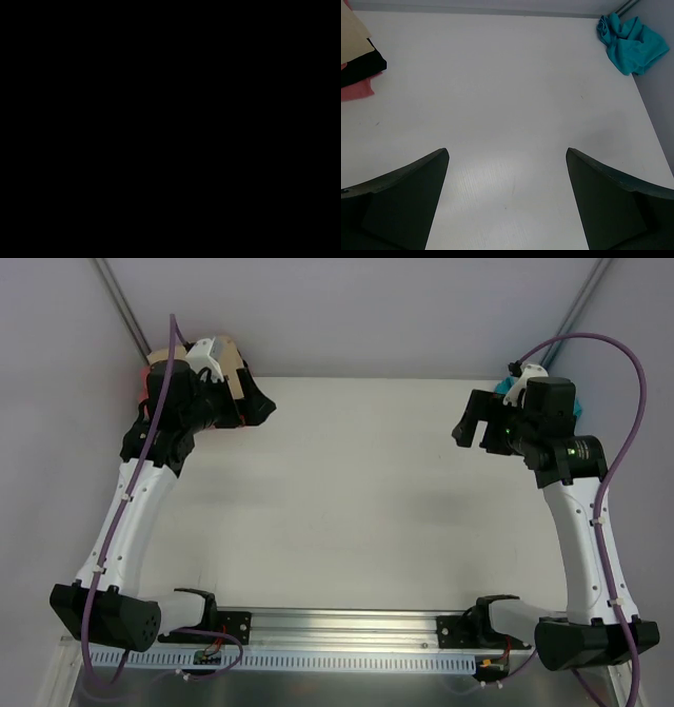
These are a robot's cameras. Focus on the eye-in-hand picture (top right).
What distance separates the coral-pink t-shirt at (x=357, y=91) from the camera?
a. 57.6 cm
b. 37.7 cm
b
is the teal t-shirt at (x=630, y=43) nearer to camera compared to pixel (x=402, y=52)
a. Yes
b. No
b
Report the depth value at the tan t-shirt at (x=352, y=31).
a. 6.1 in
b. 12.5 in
b
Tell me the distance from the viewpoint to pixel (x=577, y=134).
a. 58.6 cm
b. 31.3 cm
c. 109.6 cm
a
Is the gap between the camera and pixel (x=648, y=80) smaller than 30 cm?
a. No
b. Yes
a
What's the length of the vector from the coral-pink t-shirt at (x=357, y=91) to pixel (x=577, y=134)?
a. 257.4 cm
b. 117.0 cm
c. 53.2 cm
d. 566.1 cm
c
